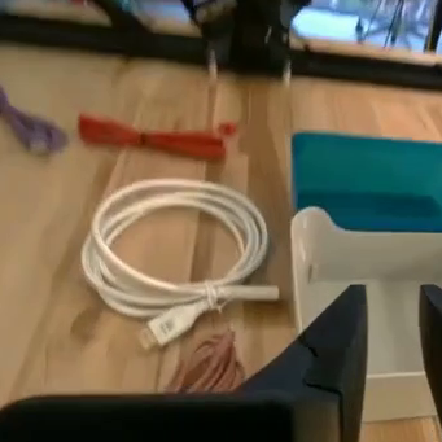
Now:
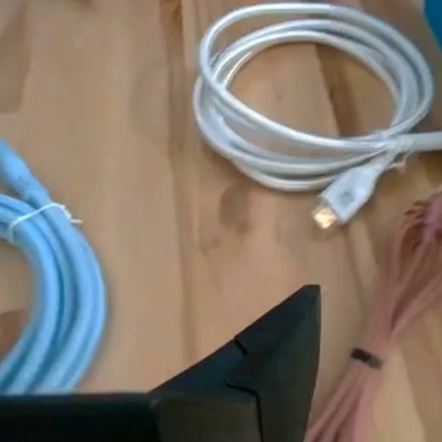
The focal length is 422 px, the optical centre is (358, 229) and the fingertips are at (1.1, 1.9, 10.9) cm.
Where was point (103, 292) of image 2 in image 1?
out of view
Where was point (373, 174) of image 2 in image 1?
[195, 312]
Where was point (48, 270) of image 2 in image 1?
out of view
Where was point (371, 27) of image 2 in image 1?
[240, 203]
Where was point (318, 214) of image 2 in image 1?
[141, 336]
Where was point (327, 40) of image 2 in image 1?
[205, 208]
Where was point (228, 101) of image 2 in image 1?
[102, 250]
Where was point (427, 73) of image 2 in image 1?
[265, 241]
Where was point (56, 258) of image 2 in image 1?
out of view
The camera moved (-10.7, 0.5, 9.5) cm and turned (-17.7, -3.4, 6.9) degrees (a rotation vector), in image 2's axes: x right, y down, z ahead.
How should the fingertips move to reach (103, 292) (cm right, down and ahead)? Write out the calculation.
Same point in image 1: out of view, so can't triangulate
Depth by eye ≈ 18.4 cm
Right of the camera ≈ -11.3 cm
Down from the camera ≈ 2.8 cm
Offset = (right, down, depth) − fingertips = (-11.3, 2.8, 18.4) − (1.1, 1.9, 10.9) = (-12.4, 0.9, 7.5) cm
Between the fingers? no
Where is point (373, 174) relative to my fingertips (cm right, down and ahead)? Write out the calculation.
Same point in image 1: (195, 312)
Lens distortion: small
Without the rotation = (195, 312) rotated by (17.7, 3.4, -6.9) degrees = (229, 197)
Shift in x = 229 − 373 = -144 px
Pixels from centre = 229 − 358 = -129 px
Depth = (focal length × move right − pixels from centre × move ahead) / shift = (422 × (-10.7) − (-129) × 9.5) / (-144) = (-4515.4 − (-1225.5)) / (-144) = -3289.9 / (-144) = 22.8 cm
Right of the camera = (x − centre x) × depth / focal length = (373 − 358) × 22.8 / 422 = 0.8 cm
Down from the camera = (y − centre y) × depth / focal length = (174 − 229) × 22.8 / 422 = -3.0 cm
Offset = (right, down, depth) − fingertips = (0.8, -3.0, 22.8) − (1.1, 1.9, 10.9) = (-0.3, -4.9, 11.9) cm
Between the fingers? no
